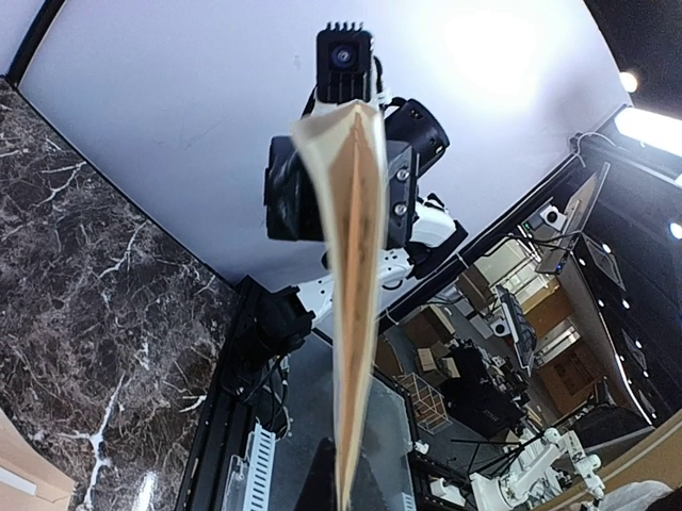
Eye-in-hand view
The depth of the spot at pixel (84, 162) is 56.8cm.
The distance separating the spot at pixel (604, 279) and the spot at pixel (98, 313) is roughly 609.4cm.
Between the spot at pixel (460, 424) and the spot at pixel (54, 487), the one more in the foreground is the spot at pixel (54, 487).
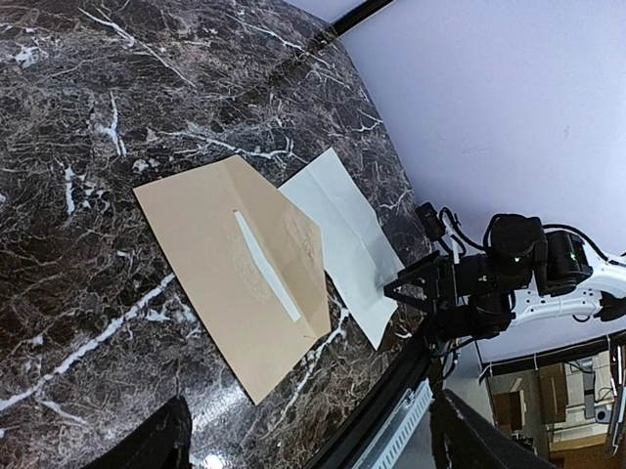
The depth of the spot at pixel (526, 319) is 49.1cm.
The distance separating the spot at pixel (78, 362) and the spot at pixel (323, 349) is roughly 25.7cm.
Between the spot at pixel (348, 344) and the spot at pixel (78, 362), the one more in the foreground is the spot at pixel (78, 362).
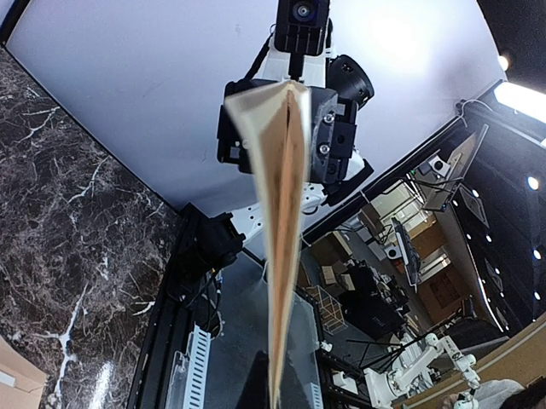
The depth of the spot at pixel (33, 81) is 48.7cm.
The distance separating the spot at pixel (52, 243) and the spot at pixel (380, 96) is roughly 71.8cm.
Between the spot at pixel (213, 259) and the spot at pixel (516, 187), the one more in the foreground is the spot at pixel (213, 259).
